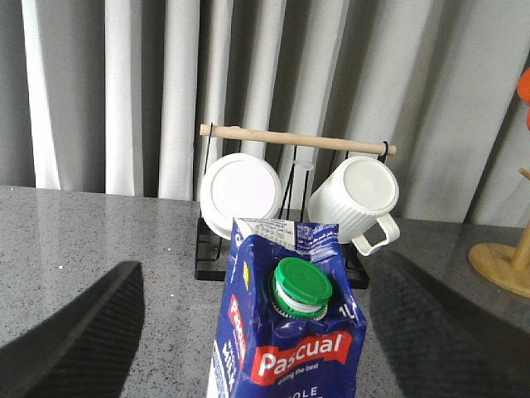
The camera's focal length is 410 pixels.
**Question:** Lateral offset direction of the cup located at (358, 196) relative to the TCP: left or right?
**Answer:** In this image, the cup located at (358, 196) sits on the gripper's right.

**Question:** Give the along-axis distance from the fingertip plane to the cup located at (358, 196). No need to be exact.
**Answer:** The fingertips would draw level with the cup located at (358, 196) after a forward move of 319mm.

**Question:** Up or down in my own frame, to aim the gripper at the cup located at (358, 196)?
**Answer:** In the gripper's own frame, the vertical direction toward the cup located at (358, 196) is down.

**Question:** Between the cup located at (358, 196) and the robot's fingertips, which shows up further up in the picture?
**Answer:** In the picture, the cup located at (358, 196) appears further up.

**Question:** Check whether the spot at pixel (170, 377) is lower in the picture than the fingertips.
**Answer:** Yes.

